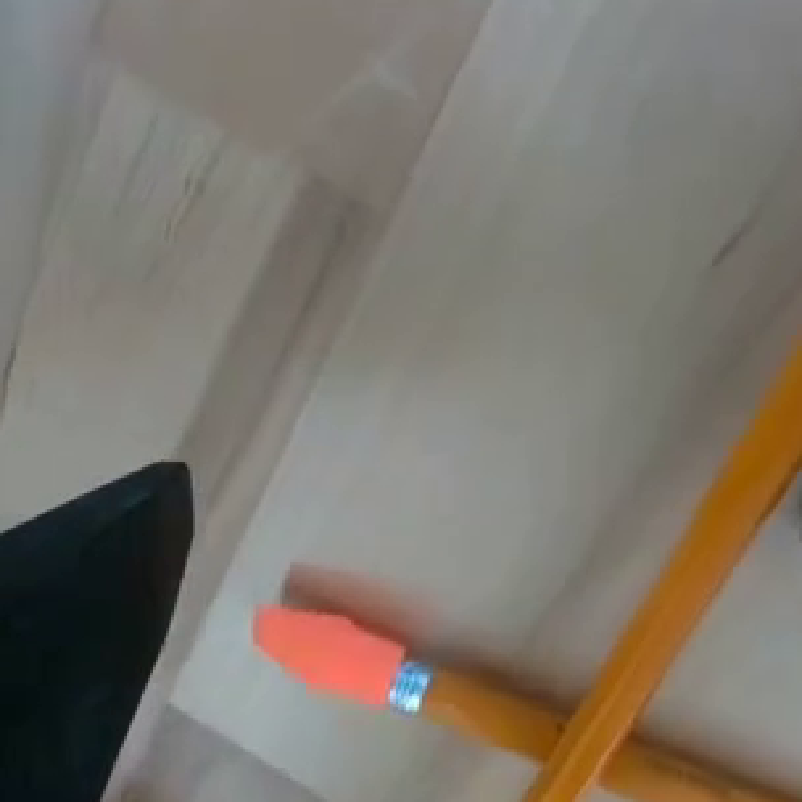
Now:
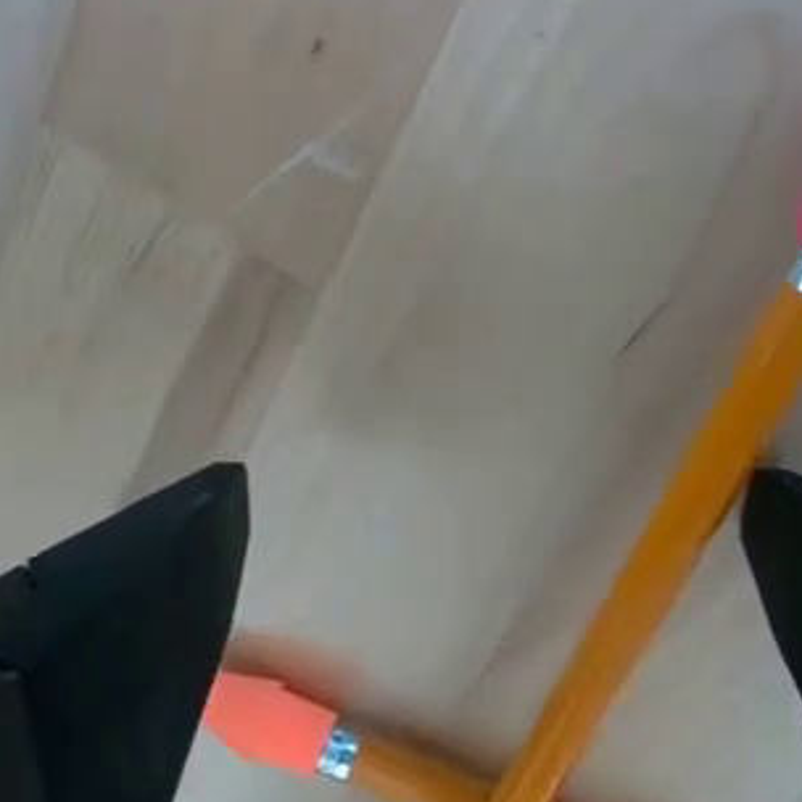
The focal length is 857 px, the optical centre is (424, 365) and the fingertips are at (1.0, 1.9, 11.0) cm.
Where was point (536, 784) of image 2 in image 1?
[611, 714]
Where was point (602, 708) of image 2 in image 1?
[678, 646]
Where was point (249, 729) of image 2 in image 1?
[317, 664]
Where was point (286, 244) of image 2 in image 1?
[352, 168]
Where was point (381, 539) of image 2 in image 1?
[446, 479]
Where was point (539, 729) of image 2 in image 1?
[614, 662]
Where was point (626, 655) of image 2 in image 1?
[701, 596]
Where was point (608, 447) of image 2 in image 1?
[681, 390]
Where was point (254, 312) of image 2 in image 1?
[317, 249]
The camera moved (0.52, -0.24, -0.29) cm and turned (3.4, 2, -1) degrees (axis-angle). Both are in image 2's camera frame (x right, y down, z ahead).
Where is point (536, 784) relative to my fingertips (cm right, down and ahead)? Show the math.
Same point in image 1: (611, 714)
Lens distortion: small
Corrected for the turn = (611, 714) rotated by (-3.4, -2, 1) degrees = (578, 775)
Parallax in x = 578 - 536 = 42 px
Pixels from centre = 578 - 424 = 154 px
Depth = (focal length × move right - pixels from centre × move ahead) / parallax = (857 × 0.52 - 154 × (-0.29)) / 42 = (445.64 - (-44.66)) / 42 = 490.3 / 42 = 11.7 cm
Right of the camera = (x - centre x) × depth / focal length = (536 - 424) × 11.7 / 857 = 1.5 cm
Down from the camera = (y - centre y) × depth / focal length = (784 - 365) × 11.7 / 857 = 5.7 cm
Offset = (right, down, depth) - fingertips = (1.5, 5.7, 11.7) - (1.0, 1.9, 11.0) = (0.5, 3.8, 0.7) cm
Between the fingers? no
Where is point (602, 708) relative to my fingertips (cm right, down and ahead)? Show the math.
Same point in image 1: (678, 646)
Lens distortion: small
Corrected for the turn = (678, 646) rotated by (-3.4, -2, 1) degrees = (645, 705)
Parallax in x = 645 - 602 = 43 px
Pixels from centre = 645 - 424 = 221 px
Depth = (focal length × move right - pixels from centre × move ahead) / parallax = (857 × 0.52 - 221 × (-0.29)) / 43 = (445.64 - (-64.09)) / 43 = 509.73 / 43 = 11.9 cm
Right of the camera = (x - centre x) × depth / focal length = (602 - 424) × 11.9 / 857 = 2.5 cm
Down from the camera = (y - centre y) × depth / focal length = (708 - 365) × 11.9 / 857 = 4.8 cm
Offset = (right, down, depth) - fingertips = (2.5, 4.8, 11.9) - (1.0, 1.9, 11.0) = (1.5, 2.9, 0.9) cm
Between the fingers? no
